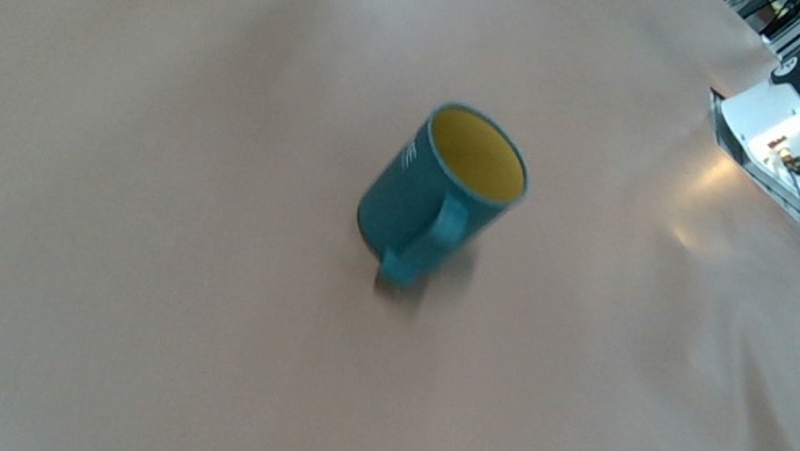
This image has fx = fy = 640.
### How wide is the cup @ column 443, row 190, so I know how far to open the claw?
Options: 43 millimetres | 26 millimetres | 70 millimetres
70 millimetres

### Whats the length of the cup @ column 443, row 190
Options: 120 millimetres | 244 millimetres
120 millimetres

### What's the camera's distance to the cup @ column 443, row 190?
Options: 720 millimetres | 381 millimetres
381 millimetres

